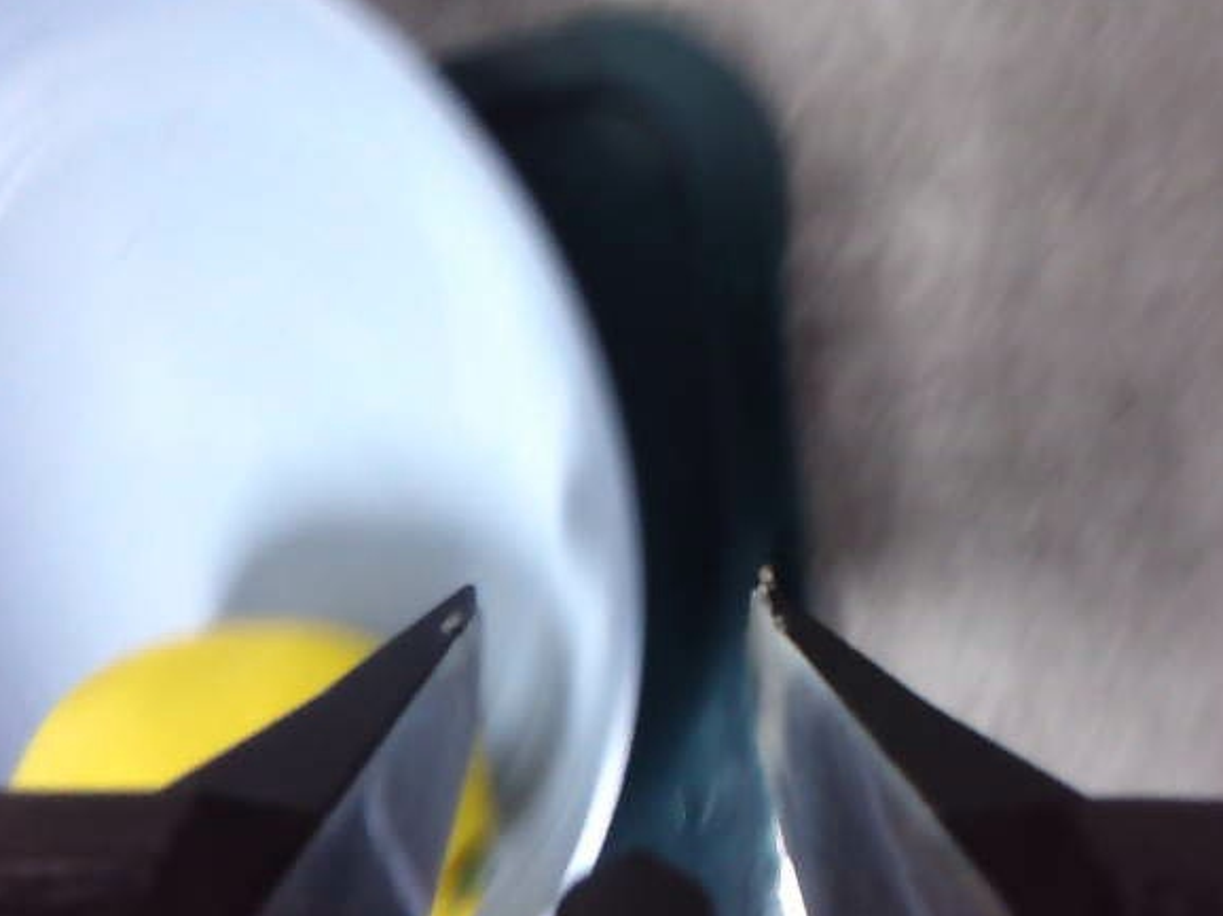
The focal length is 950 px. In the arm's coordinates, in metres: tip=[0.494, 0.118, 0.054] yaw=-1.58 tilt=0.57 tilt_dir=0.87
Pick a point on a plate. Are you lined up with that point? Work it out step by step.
Plate: pixel (202, 345)
Going straight down, the gripper lands at: (631, 652)
Gap right in the image: about -0.089 m
Gap up in the image: about 0.042 m
Image right, in the arm's axes = (cos(yaw), sin(yaw)) = (cos(-1.58), sin(-1.58)) = (-0.009, -1.000)
Image up, in the arm's axes = (-sin(yaw), cos(yaw)) = (1.000, -0.009)
Move = gap right * image right + gap up * image up = -0.089 * (-0.009, -1.000) + 0.042 * (1.000, -0.009) = (0.043, 0.089) m
Target = tip + move = (0.494, 0.118) + (0.043, 0.089) = (0.537, 0.207) m
Length of the move = sqrt(0.043^2 + 0.089^2) = 0.099 m
Lined up (within 0.02 m)? 0.099 >= 0.02, so no
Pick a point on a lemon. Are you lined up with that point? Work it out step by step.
Lemon: pixel (202, 735)
Going straight down, the gripper lands at: (631, 652)
Gap right in the image: about -0.055 m
Gap up in the image: about -0.014 m
Image right, in the arm's axes = (cos(yaw), sin(yaw)) = (cos(-1.58), sin(-1.58)) = (-0.009, -1.000)
Image up, in the arm's axes = (-sin(yaw), cos(yaw)) = (1.000, -0.009)
Move = gap right * image right + gap up * image up = -0.055 * (-0.009, -1.000) + (-0.014) * (1.000, -0.009) = (-0.014, 0.055) m
Target = tip + move = (0.494, 0.118) + (-0.014, 0.055) = (0.480, 0.173) m
Length of the move = sqrt((-0.014)^2 + 0.055^2) = 0.057 m
Lined up (within 0.02 m)? 0.057 >= 0.02, so no
